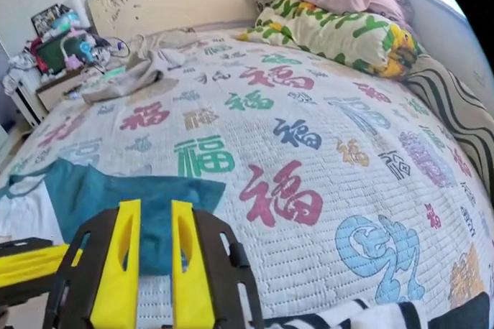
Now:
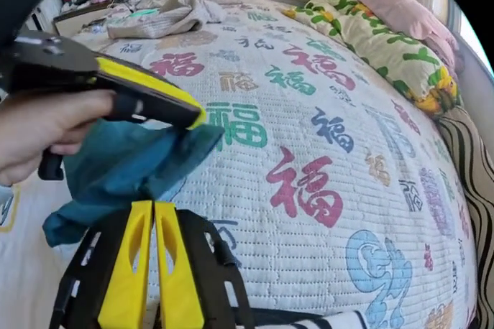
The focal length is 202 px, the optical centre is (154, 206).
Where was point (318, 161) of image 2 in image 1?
[287, 167]
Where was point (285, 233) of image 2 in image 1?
[266, 243]
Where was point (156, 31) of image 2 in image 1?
[124, 89]
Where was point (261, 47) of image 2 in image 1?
[218, 79]
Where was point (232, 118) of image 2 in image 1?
[198, 152]
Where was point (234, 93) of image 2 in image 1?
[198, 129]
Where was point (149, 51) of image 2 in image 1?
[121, 109]
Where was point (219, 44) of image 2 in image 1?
[181, 88]
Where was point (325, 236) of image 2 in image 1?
[309, 235]
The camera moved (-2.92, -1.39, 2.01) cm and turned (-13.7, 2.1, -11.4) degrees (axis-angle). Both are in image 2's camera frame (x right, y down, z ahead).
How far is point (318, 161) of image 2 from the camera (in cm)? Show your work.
Match in image 1: (287, 167)
Lens distortion: too large to triangulate
Depth ≈ 21.2 cm
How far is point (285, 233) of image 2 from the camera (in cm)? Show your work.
Match in image 1: (266, 243)
Lens distortion: too large to triangulate
Depth ≈ 18.3 cm
